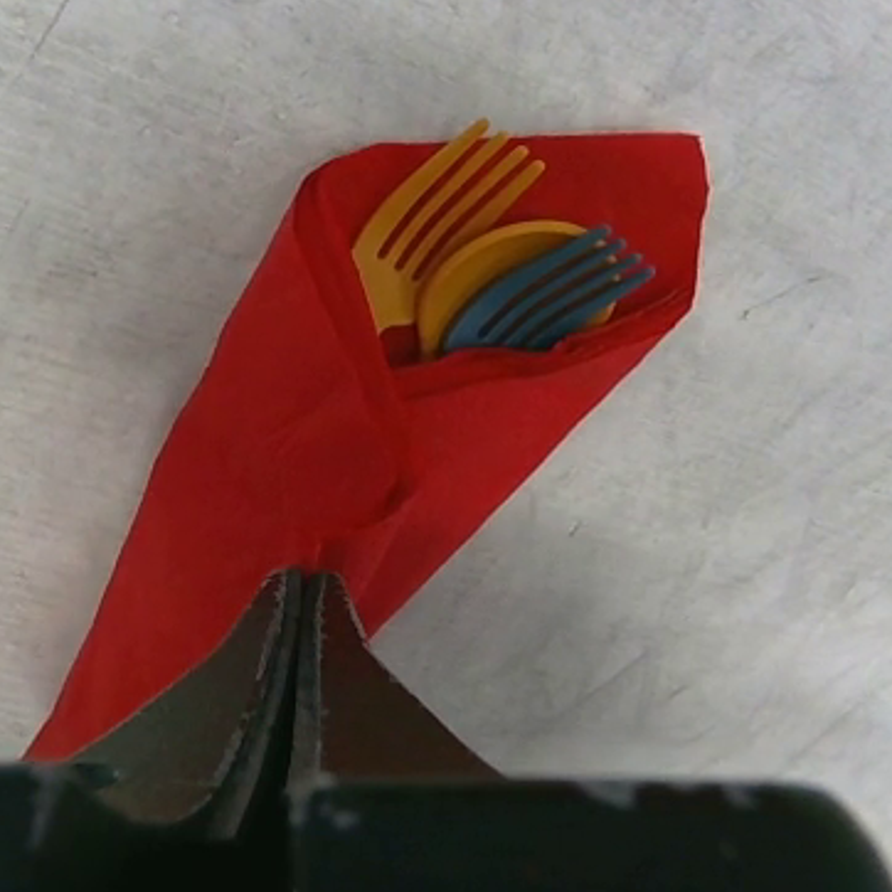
Determine the length of the blue fork at pixel (543, 299). Round it.
Answer: 4 cm
Distance between the yellow fork at pixel (439, 220) and the napkin at pixel (314, 454) please
Round it.
Answer: 6 cm
